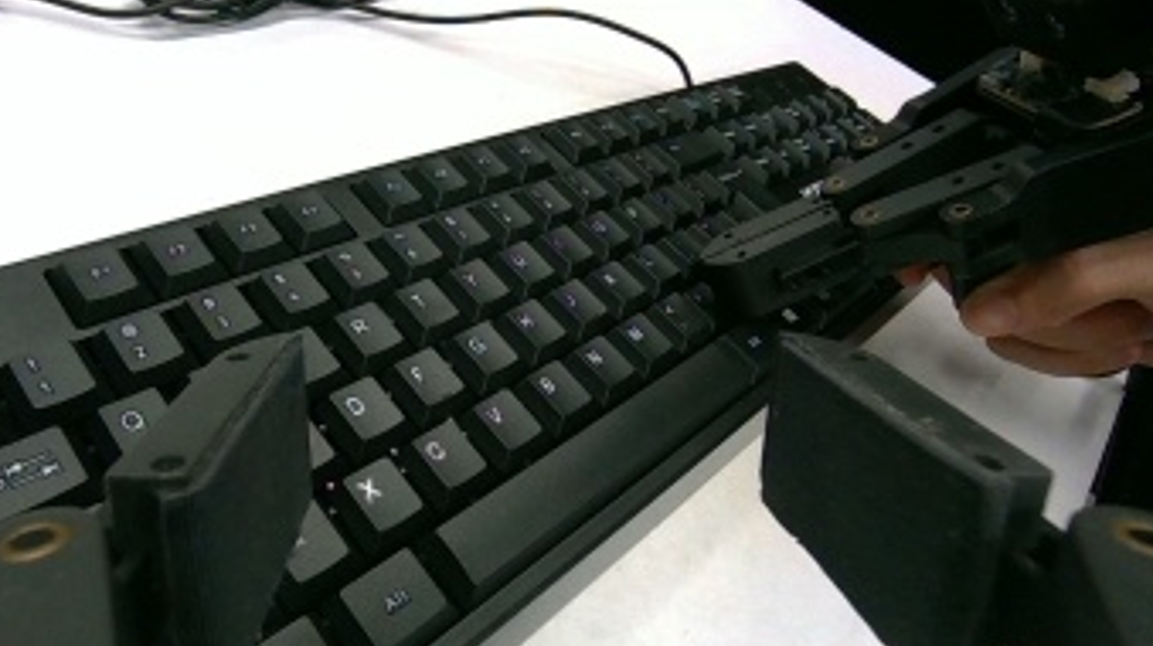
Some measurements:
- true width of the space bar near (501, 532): 1.7 cm
